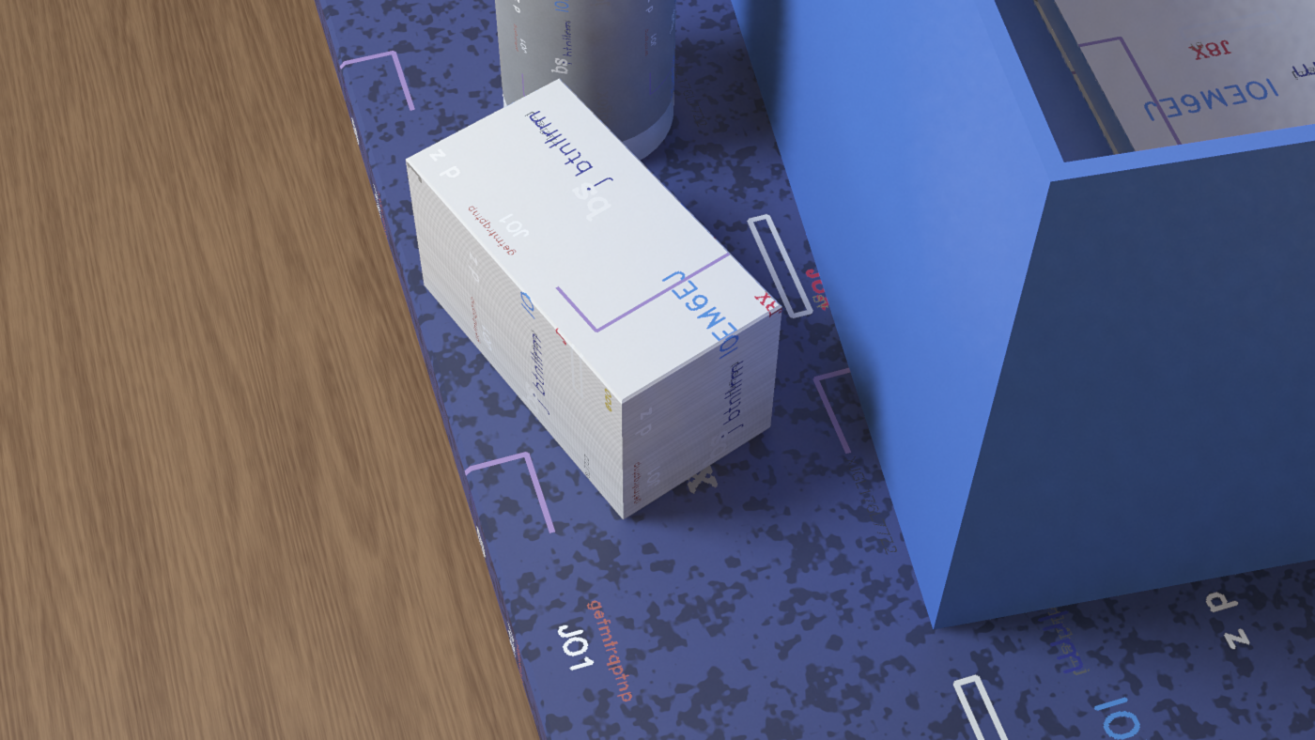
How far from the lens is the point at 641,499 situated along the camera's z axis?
64.8 centimetres

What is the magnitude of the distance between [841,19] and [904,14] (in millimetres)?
74

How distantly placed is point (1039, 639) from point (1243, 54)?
26.3 cm

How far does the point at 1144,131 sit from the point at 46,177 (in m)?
1.467

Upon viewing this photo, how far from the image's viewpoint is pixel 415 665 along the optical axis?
164.8 centimetres

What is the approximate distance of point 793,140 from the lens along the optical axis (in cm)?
71.9

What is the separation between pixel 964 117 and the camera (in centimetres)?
50.6

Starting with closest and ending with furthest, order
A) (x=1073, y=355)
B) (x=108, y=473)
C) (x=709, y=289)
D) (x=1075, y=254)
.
(x=1075, y=254) < (x=1073, y=355) < (x=709, y=289) < (x=108, y=473)

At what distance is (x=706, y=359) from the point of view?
609mm

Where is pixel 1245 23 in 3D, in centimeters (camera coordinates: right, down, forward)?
(22.9, -13.5, 76.1)

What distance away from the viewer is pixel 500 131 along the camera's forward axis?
0.657 metres

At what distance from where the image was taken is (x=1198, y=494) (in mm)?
590

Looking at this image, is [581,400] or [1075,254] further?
[581,400]

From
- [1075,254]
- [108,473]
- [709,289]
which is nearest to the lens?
[1075,254]

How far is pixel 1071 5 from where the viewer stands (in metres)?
0.766

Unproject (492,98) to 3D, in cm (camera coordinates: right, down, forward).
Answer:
(-6.4, -10.6, 76.1)

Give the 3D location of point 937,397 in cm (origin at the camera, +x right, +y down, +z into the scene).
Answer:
(8.3, 0.8, 57.7)

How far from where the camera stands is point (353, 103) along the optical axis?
0.761 m

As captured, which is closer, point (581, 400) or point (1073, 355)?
point (1073, 355)

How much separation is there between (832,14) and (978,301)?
0.483 feet

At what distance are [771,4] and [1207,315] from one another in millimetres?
261

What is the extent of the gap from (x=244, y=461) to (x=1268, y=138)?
141.2cm

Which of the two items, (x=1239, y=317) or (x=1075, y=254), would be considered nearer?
(x=1075, y=254)
